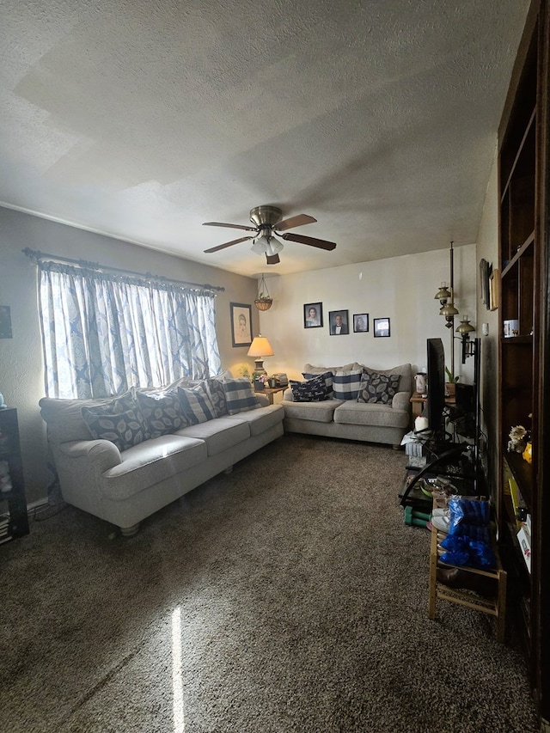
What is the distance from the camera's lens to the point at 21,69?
1.23m

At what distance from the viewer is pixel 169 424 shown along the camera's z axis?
118 inches

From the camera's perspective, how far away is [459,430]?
2.32m

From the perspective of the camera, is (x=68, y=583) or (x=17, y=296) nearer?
(x=68, y=583)

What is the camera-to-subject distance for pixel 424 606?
1.48 meters

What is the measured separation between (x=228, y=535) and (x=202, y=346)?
8.33 feet

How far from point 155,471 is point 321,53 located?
2517 millimetres

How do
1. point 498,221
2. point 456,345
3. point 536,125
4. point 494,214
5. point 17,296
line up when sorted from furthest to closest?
point 456,345, point 17,296, point 494,214, point 498,221, point 536,125

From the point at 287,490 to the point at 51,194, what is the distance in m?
3.01

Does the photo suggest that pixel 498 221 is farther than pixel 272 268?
No

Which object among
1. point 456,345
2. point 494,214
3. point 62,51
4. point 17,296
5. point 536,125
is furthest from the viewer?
point 456,345

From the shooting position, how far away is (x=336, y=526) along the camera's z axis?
2.16m

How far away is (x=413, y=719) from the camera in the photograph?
103 cm

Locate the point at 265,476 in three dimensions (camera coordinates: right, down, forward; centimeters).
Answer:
(-9, 110, 303)

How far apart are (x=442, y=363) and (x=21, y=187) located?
332cm

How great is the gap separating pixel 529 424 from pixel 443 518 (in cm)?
66

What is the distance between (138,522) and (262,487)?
1.06 metres

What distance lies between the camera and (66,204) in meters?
2.41

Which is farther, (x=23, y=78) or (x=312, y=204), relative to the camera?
(x=312, y=204)

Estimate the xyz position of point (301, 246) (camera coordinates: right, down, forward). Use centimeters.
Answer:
(31, -143, 361)

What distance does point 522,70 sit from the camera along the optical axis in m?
1.16

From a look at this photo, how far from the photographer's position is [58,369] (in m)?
2.72

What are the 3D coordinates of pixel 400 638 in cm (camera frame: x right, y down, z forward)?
(55, 119, 132)
